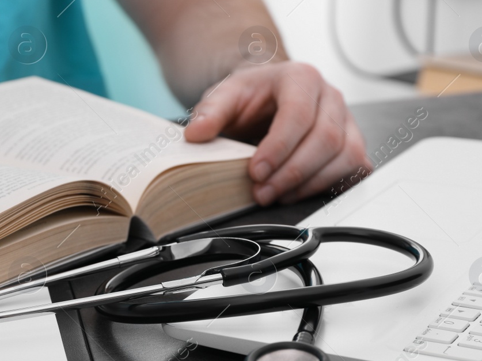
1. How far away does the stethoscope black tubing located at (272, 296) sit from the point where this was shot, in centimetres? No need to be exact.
62 centimetres
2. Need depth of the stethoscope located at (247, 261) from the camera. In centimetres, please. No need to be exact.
66 centimetres
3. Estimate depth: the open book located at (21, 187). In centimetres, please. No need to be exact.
75 centimetres
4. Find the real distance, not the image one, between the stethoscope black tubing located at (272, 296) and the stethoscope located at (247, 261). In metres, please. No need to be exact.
0.04 metres
